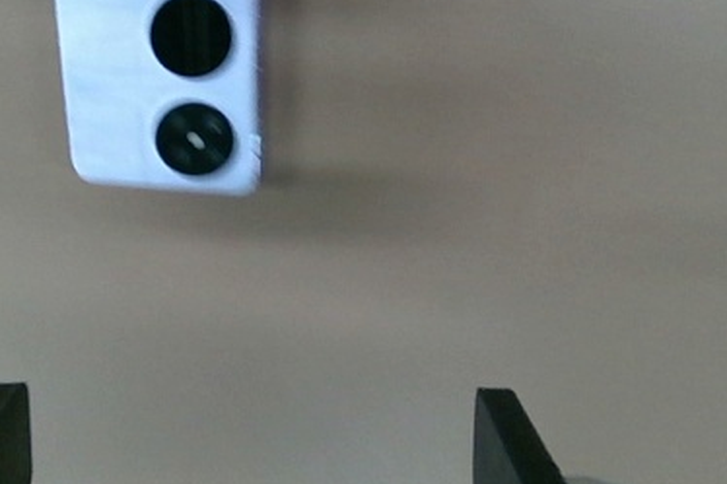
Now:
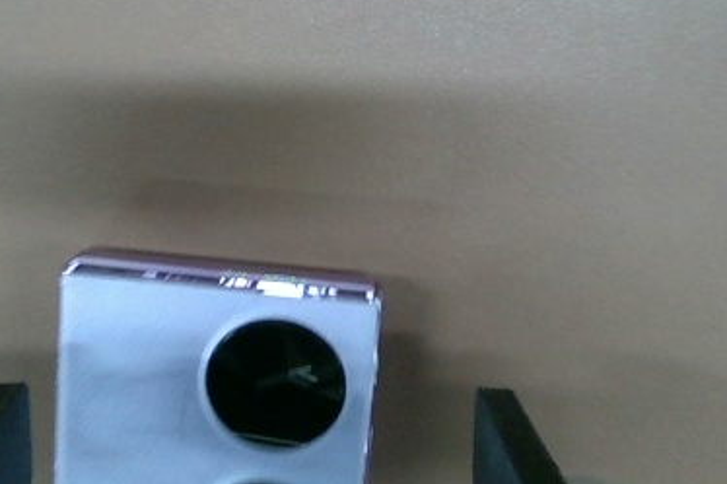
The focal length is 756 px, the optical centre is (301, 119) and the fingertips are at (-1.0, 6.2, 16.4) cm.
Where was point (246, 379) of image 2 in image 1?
[176, 37]
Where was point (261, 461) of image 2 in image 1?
[188, 87]
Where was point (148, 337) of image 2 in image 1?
[110, 8]
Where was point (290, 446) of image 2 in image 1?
[205, 77]
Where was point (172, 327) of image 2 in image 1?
[124, 1]
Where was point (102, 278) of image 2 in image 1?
out of view
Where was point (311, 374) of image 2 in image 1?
[216, 31]
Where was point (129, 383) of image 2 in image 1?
[102, 40]
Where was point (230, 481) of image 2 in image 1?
[170, 100]
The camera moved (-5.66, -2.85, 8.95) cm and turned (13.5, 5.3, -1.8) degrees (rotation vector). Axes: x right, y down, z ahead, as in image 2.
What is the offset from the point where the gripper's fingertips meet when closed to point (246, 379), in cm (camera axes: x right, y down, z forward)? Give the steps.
In image 1: (176, 37)
Lens distortion: small
Corrected for the turn = (176, 37) rotated by (-13.5, -5.3, 1.8) degrees = (102, 211)
Shift in y = 211 - 379 = -168 px
Pixels from centre = 211 - 119 = 92 px
Depth = (focal length · move down - pixels from centre · move ahead) / shift = (756 · (-2.85) - 92 · 8.95) / (-168) = (-2154.6 - 823.4) / (-168) = -2978 / (-168) = 17.7 cm
Right of the camera = (x - centre x) · depth / focal length = (246 - 301) · 17.7 / 756 = -1.3 cm
Down from the camera = (y - centre y) · depth / focal length = (379 - 119) · 17.7 / 756 = 6.1 cm
Offset = (right, down, depth) - fingertips = (-1.3, 6.1, 17.7) - (-1.0, 6.2, 16.4) = (-0.3, -0.1, 1.3) cm
Would the fingertips close on that exact spot? maybe
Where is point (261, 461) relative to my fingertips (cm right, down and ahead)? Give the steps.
In image 1: (188, 87)
Lens distortion: small
Corrected for the turn = (188, 87) rotated by (-13.5, -5.3, 1.8) degrees = (111, 263)
Shift in y = 263 - 461 = -198 px
Pixels from centre = 263 - 119 = 144 px
Depth = (focal length · move down - pixels from centre · move ahead) / shift = (756 · (-2.85) - 144 · 8.95) / (-198) = (-2154.6 - 1288.8) / (-198) = -3443.4 / (-198) = 17.4 cm
Right of the camera = (x - centre x) · depth / focal length = (261 - 301) · 17.4 / 756 = -0.9 cm
Down from the camera = (y - centre y) · depth / focal length = (461 - 119) · 17.4 / 756 = 7.9 cm
Offset = (right, down, depth) - fingertips = (-0.9, 7.9, 17.4) - (-1.0, 6.2, 16.4) = (0.1, 1.7, 1.0) cm
Would the fingertips close on that exact spot? maybe
